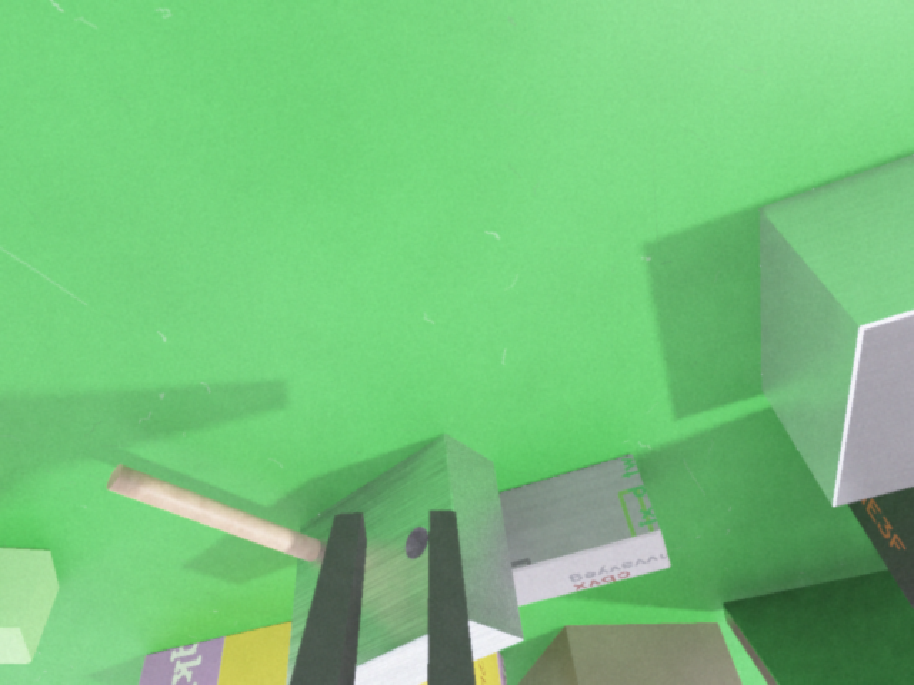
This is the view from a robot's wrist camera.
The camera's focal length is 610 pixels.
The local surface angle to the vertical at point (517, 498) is 0°.
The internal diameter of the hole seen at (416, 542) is 1 cm.
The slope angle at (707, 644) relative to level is 90°.
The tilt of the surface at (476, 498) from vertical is 0°.
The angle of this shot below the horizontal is 45°.
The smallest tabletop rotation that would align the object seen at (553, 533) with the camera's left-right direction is 21°.
